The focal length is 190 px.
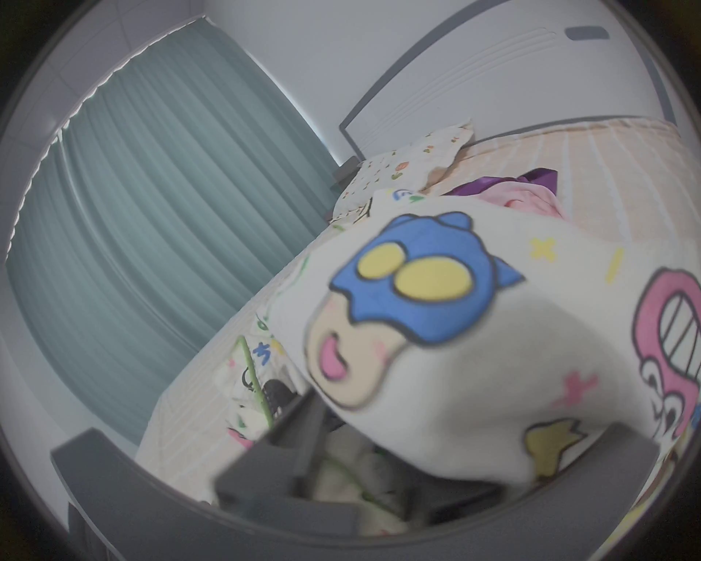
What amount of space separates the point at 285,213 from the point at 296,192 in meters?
0.179

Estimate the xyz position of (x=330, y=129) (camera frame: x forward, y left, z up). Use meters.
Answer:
(1.056, 0.129, 1.016)

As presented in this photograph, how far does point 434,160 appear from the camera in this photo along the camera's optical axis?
47.8cm

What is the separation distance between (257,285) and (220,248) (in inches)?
13.80

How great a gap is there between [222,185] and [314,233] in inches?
28.84

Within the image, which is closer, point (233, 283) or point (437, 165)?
point (437, 165)

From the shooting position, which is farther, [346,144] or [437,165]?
[346,144]

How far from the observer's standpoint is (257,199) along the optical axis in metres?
1.141

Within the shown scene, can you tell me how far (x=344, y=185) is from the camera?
1300 millimetres

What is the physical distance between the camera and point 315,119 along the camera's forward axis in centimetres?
106.7

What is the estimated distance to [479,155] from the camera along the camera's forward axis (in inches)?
18.31

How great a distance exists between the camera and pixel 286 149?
1.156 metres

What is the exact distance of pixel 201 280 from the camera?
1059mm

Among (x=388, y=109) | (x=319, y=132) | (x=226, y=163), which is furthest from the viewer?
(x=319, y=132)

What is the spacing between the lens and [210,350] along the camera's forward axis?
0.685 meters

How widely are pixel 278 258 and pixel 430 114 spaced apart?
1197 millimetres

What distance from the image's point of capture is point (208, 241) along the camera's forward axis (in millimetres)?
1043

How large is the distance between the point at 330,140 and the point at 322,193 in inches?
15.59

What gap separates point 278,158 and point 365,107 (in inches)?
28.25

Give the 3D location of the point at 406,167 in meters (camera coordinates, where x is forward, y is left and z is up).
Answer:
(0.513, -0.172, 0.346)

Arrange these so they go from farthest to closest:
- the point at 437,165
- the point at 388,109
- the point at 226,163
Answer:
the point at 226,163, the point at 388,109, the point at 437,165

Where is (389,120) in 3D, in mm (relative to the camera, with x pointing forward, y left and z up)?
(708, -184, 745)

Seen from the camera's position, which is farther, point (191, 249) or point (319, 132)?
point (319, 132)
